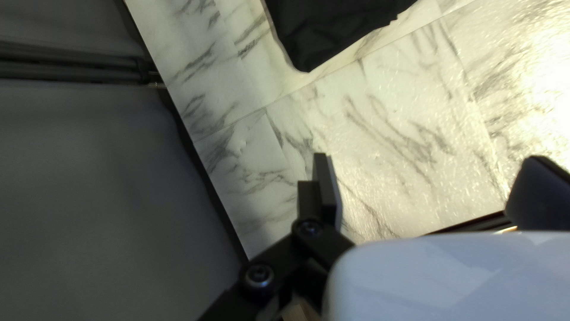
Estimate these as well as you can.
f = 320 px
From the camera's viewpoint, the closer of the t-shirt at x=332, y=26 and the spot at pixel x=55, y=181 is the spot at pixel x=55, y=181.
Going straight from the spot at pixel x=112, y=275 to the t-shirt at x=332, y=26 covers 45cm.
Of the spot at pixel x=69, y=19 and the spot at pixel x=100, y=301, the camera is farther from the spot at pixel x=69, y=19.
Measured from the camera, the spot at pixel x=112, y=275 is 39cm away.
Seen from the camera, of the spot at pixel x=22, y=198 and the spot at pixel x=188, y=190 the further one is the spot at pixel x=188, y=190.
Along the camera's viewing axis, the spot at pixel x=335, y=46 is 50cm out.
In the real scene, the spot at pixel x=188, y=190 and the spot at pixel x=335, y=46 are separated by 35cm, point to point.
